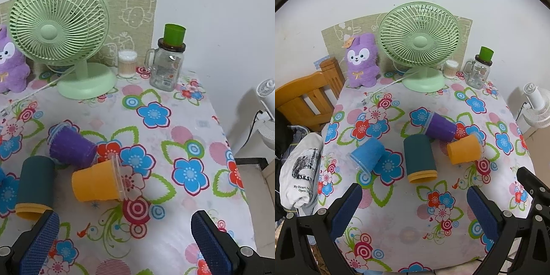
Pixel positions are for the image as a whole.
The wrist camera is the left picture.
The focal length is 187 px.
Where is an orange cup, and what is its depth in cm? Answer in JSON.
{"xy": [98, 184], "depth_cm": 28.4}
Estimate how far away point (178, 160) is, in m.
0.376
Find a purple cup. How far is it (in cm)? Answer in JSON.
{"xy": [72, 147], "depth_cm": 31.9}
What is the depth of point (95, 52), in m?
0.344
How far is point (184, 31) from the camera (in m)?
0.349
